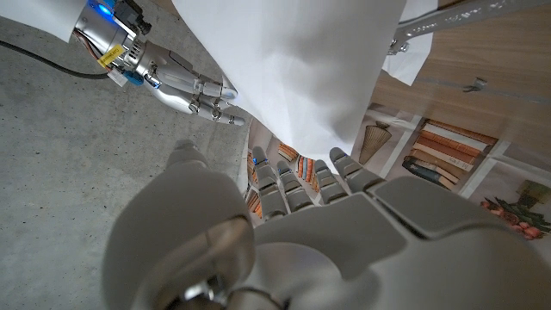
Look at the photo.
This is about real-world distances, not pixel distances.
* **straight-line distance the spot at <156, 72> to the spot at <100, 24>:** 76 millimeters
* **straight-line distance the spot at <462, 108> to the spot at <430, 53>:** 199 millimeters
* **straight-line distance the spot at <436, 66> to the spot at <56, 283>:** 1302 millimeters
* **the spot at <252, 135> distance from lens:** 1023 millimeters
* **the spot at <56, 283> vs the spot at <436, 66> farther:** the spot at <56, 283>
